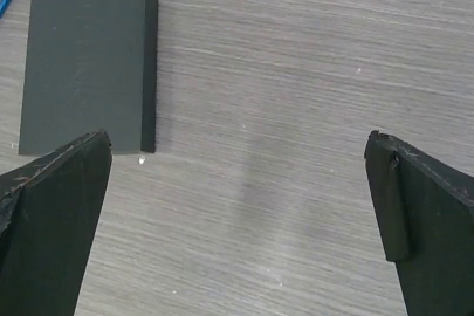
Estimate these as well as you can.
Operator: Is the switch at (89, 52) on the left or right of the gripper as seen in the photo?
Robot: Left, that's it.
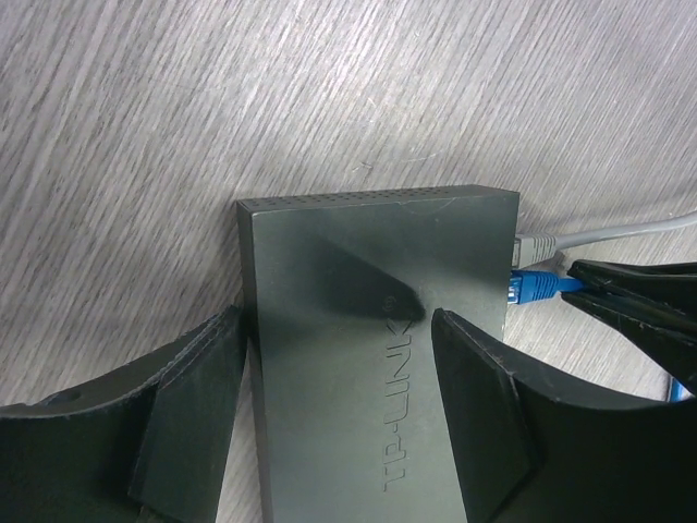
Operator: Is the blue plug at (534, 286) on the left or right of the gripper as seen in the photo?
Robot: Right, that's it.
